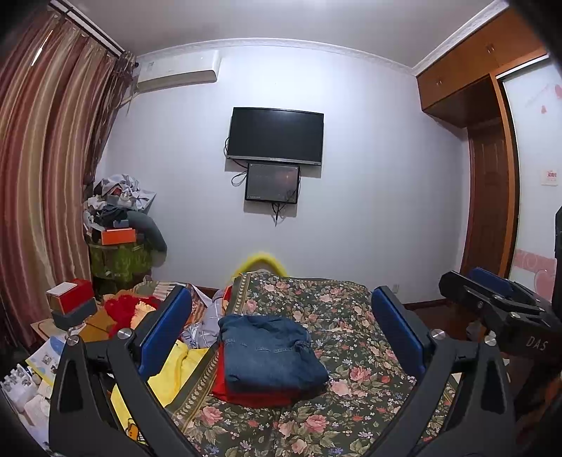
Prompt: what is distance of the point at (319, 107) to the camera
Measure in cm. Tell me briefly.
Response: About 161 cm.

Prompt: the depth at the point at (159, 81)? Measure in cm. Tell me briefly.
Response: It's 144 cm away.

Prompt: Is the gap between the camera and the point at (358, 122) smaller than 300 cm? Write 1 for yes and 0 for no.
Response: 1

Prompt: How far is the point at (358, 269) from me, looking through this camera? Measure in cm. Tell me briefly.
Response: The depth is 178 cm.

